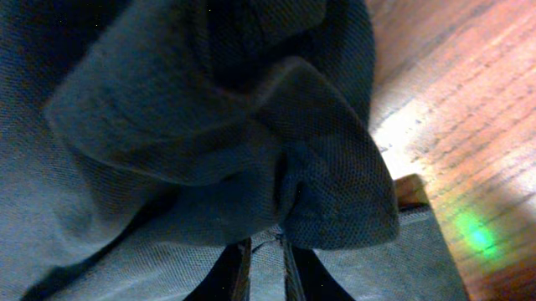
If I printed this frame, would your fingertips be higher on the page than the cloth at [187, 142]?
no
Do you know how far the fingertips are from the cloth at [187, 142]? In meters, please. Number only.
0.047
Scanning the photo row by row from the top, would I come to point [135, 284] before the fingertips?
no
